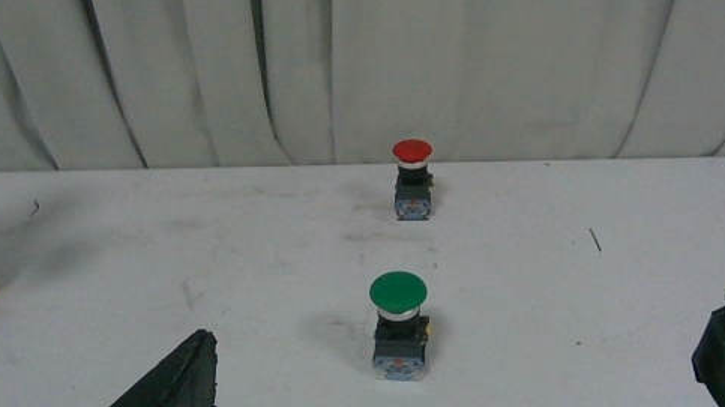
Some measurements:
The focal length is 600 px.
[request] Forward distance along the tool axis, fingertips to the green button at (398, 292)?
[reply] About 0.236 metres along the axis.
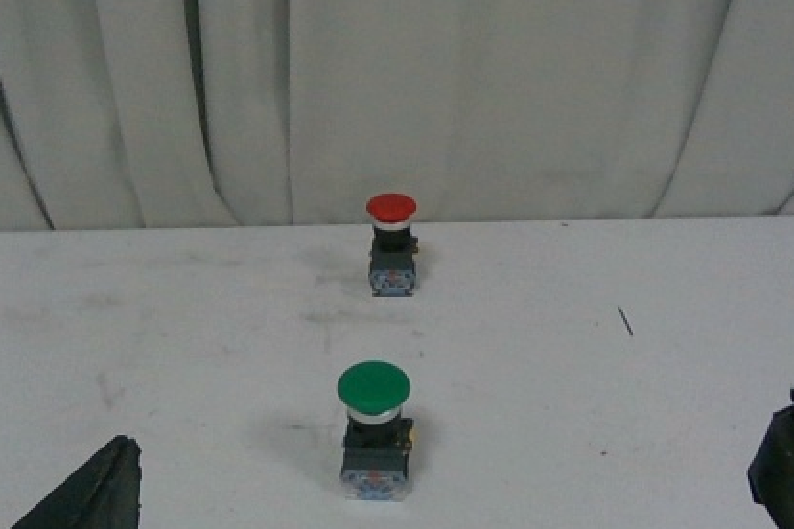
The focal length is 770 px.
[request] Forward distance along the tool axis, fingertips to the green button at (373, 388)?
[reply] About 0.236 metres along the axis.
